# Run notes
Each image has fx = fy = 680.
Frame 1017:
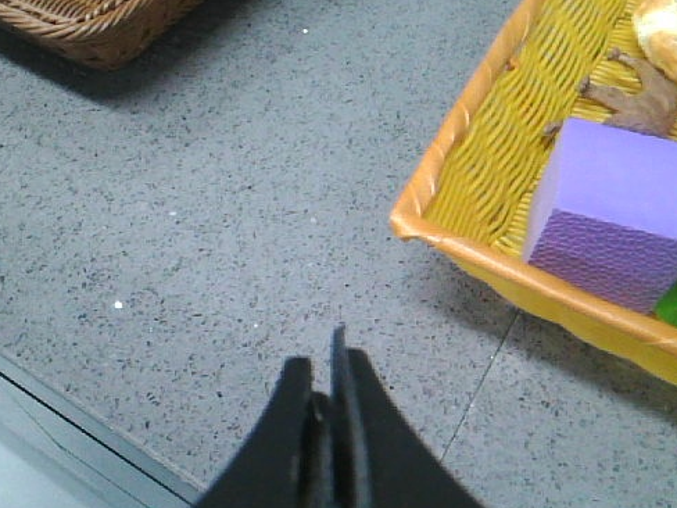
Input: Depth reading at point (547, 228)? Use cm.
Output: 30 centimeters.
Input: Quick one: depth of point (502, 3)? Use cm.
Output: 50 centimeters.
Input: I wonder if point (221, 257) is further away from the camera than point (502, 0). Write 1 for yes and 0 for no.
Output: 0
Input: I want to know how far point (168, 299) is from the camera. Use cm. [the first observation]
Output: 35 centimeters.
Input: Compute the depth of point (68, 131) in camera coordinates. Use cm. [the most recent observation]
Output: 42 centimeters.
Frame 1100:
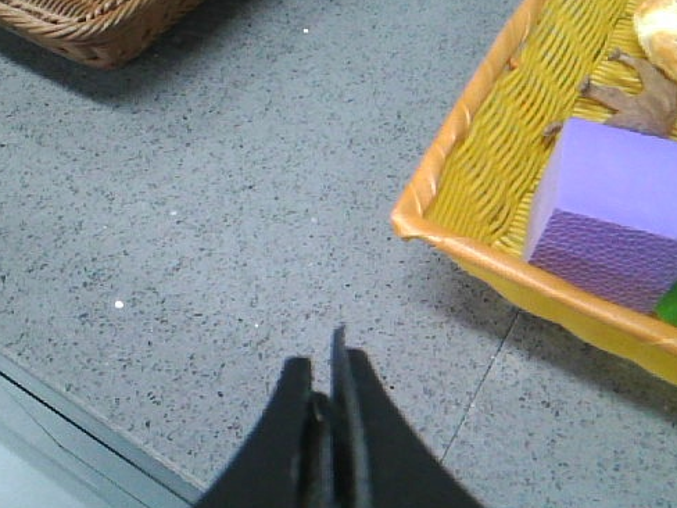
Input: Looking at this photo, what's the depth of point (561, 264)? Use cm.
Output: 31 centimeters.
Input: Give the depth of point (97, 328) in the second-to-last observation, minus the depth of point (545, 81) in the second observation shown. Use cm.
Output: -5 centimeters.
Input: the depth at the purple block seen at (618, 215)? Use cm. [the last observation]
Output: 29 centimeters.
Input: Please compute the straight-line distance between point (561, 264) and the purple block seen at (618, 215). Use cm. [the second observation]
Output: 4 centimeters.
